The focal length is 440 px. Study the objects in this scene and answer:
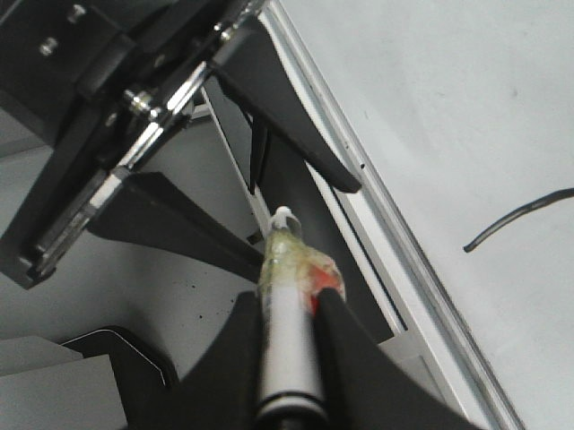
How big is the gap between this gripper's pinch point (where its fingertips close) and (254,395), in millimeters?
42

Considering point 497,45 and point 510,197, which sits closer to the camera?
point 497,45

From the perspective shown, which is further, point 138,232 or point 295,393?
point 138,232

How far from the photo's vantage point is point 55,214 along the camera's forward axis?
0.499ft

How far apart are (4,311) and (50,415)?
0.53 m

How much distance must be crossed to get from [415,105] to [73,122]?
0.18 metres

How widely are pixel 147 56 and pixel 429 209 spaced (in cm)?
18.9

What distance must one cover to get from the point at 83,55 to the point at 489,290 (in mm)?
220

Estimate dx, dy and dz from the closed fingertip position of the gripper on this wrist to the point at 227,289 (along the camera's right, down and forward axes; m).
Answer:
(-0.158, 0.177, 0.976)

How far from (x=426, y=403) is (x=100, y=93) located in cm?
11.8

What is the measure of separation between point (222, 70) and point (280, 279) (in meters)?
0.07

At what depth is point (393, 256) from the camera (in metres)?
0.34

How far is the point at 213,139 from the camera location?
4.269ft

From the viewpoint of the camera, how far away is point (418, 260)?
293 millimetres

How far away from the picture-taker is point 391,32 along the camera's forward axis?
244 mm

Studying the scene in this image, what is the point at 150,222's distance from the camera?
0.500 feet

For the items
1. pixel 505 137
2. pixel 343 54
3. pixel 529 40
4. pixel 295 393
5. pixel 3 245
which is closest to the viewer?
pixel 295 393

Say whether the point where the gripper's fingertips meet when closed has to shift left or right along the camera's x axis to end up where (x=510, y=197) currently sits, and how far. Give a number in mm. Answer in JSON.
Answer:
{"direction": "right", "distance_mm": 101}

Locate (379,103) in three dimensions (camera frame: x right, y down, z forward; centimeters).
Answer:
(5.6, -6.5, 27.8)

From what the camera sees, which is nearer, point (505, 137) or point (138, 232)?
point (138, 232)

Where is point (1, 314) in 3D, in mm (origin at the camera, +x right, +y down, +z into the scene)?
(-644, 243, 985)

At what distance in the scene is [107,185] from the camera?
145 mm

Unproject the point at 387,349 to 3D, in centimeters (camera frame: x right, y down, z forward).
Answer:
(8.6, 12.8, 39.2)

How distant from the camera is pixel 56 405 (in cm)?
59.5

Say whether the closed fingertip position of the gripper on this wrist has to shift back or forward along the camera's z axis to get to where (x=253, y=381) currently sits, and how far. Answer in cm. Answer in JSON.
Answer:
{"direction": "back", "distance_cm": 4.0}

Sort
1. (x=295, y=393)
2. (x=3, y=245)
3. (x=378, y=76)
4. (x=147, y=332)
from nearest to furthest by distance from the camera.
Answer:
1. (x=295, y=393)
2. (x=3, y=245)
3. (x=378, y=76)
4. (x=147, y=332)

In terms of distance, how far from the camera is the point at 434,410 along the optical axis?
6.4cm
